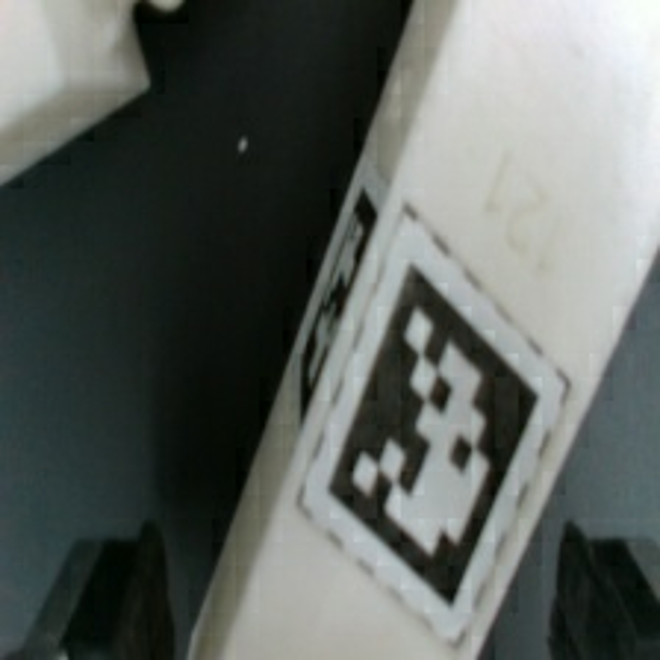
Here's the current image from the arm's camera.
1. How far from the camera would you say point 219,134 is? Give it in millimetres. Roughly is fine.
79 mm.
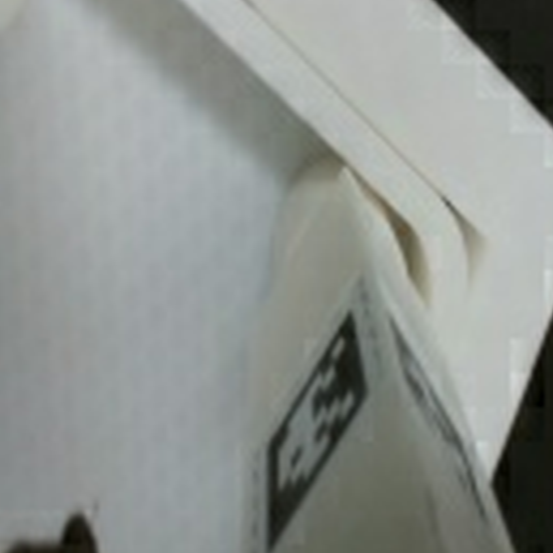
2. How far from the camera would you say point 70,212 is? Give it in millimetres. Roughly is fine.
185 mm.
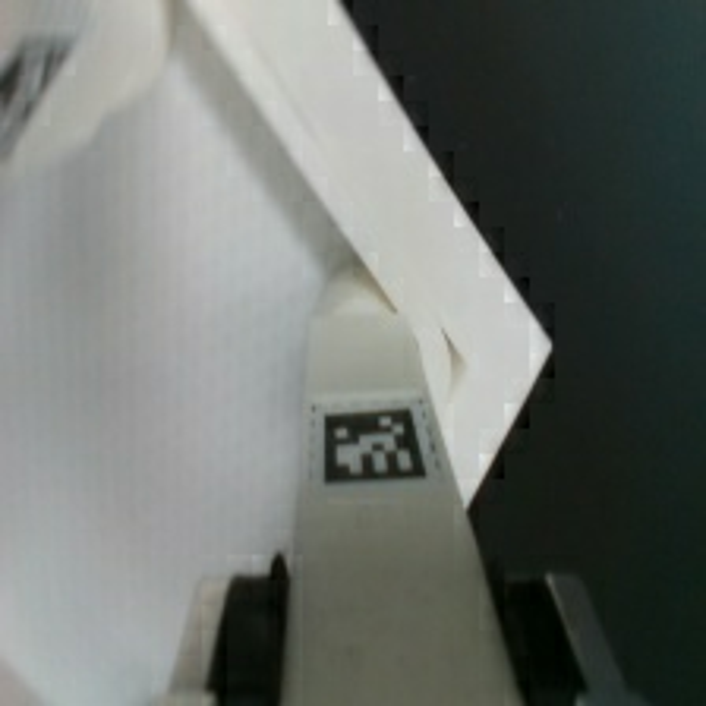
3. How far from the camera would you say point 628,231 is? Give it in millimetres. Roughly is fine.
188 mm.
